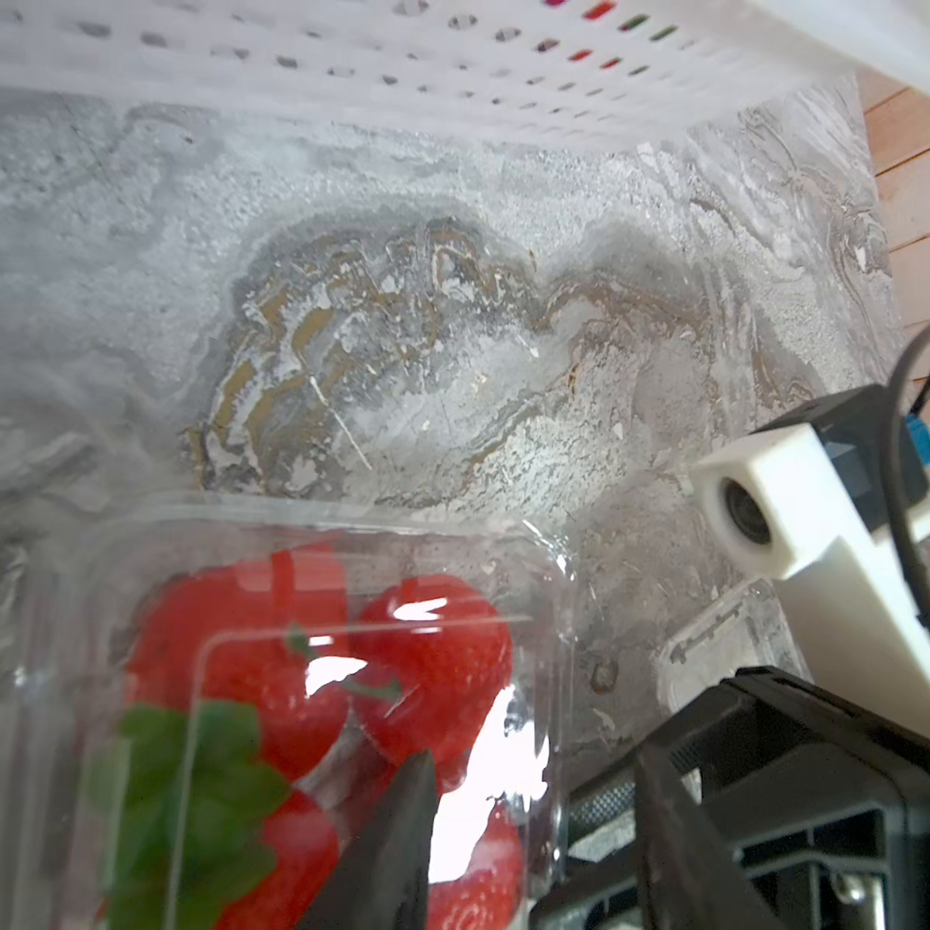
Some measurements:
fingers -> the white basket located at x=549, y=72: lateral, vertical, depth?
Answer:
Right 0.4cm, up 11.2cm, forward 8.5cm
